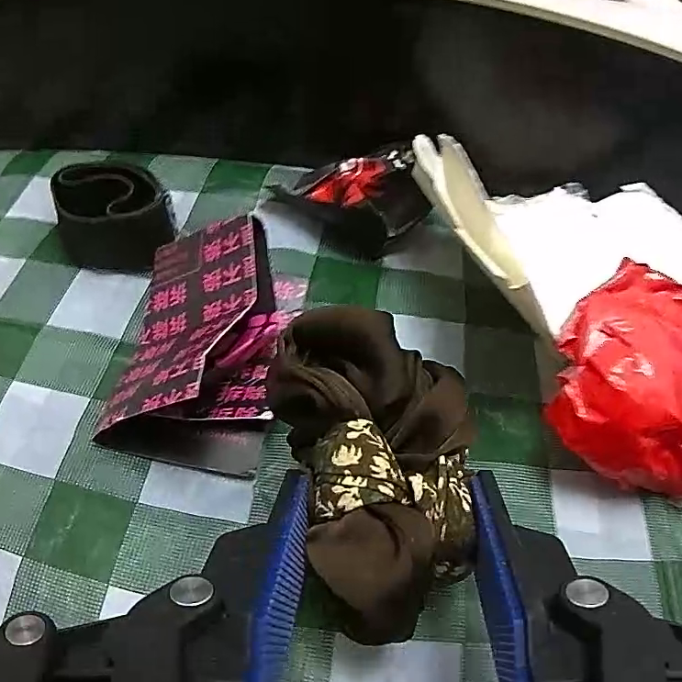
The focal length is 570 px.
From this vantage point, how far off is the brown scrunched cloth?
4.4 inches
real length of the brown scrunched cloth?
2.4 inches
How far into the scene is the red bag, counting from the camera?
5.7 inches
